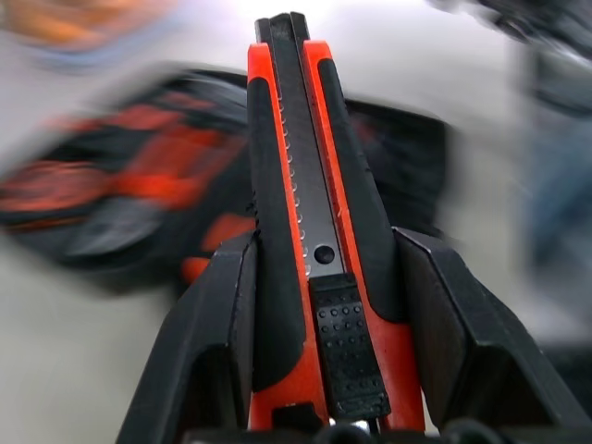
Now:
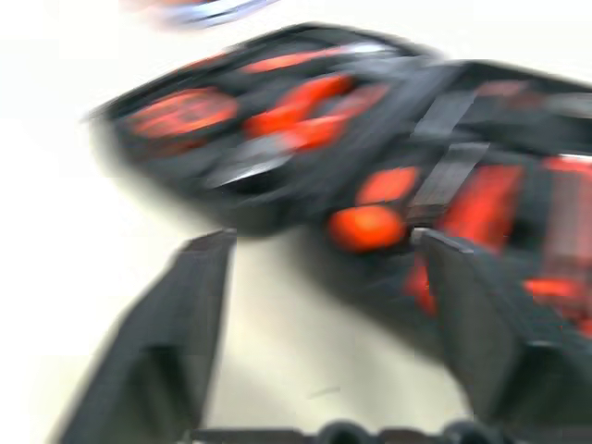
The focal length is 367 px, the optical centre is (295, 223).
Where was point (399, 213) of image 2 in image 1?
hidden
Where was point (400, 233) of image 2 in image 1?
hidden
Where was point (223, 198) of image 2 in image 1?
[93, 275]
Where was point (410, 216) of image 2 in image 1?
hidden
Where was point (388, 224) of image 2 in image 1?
hidden
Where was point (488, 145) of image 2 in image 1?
hidden
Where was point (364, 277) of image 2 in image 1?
hidden
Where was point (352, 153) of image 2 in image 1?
[208, 213]
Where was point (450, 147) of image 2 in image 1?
hidden
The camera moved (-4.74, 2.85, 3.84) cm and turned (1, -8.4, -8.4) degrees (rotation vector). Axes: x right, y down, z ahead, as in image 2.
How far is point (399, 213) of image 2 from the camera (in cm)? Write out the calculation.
Same point in image 1: hidden, so can't triangulate
Estimated depth ≈ 16.1 cm
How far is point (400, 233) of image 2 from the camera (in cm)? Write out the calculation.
Same point in image 1: hidden, so can't triangulate
Estimated depth ≈ 15.6 cm
